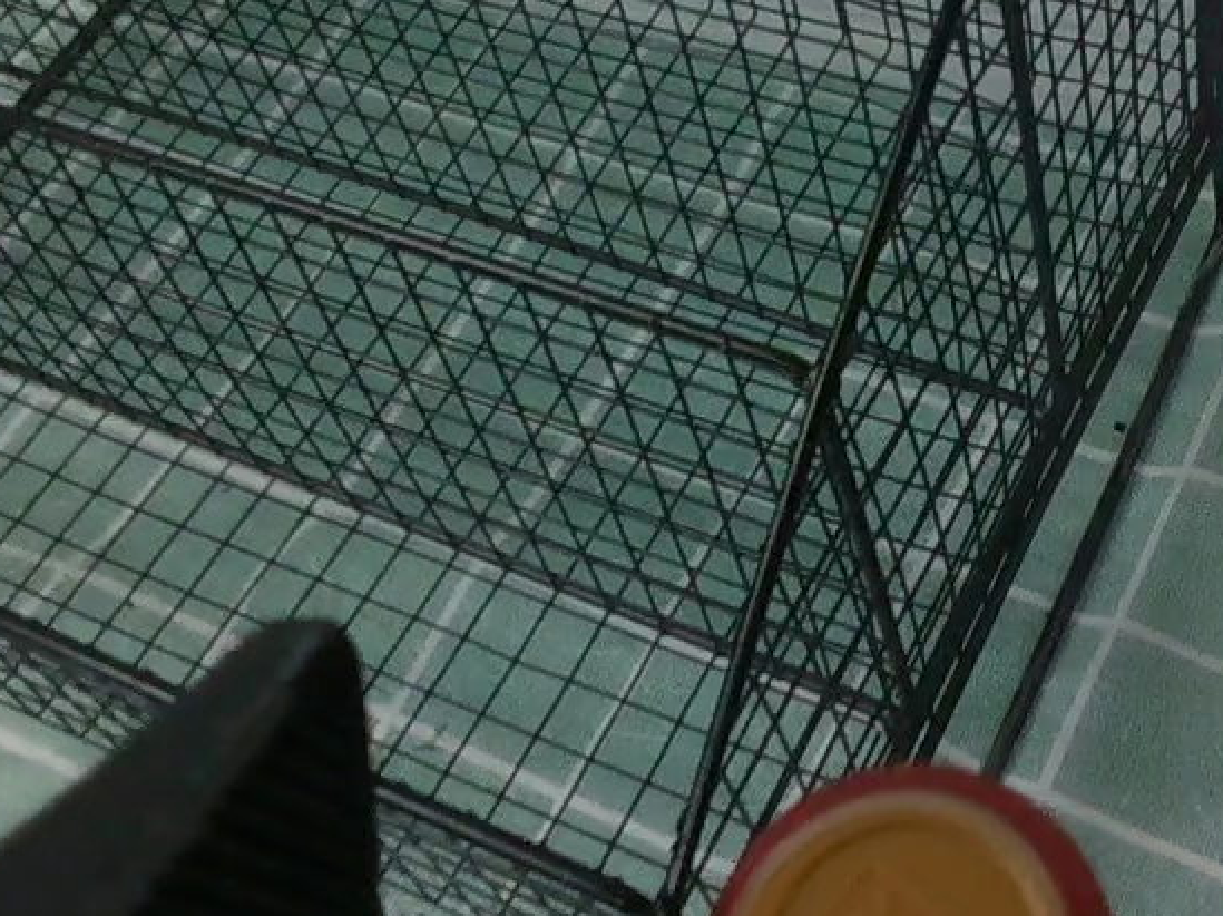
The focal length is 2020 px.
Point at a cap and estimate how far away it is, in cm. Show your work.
Pixel: (892, 897)
Edges: (729, 881), (1097, 881)
Span in pixels = 1097 - 729 = 368 px
True span ~ 3.0 cm
Depth = focal length * true span / span in pixels = 2020 * 3.0 / 368 = 16.5 cm
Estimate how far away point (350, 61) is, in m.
0.605
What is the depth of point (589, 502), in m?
0.487
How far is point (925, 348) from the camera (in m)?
0.503
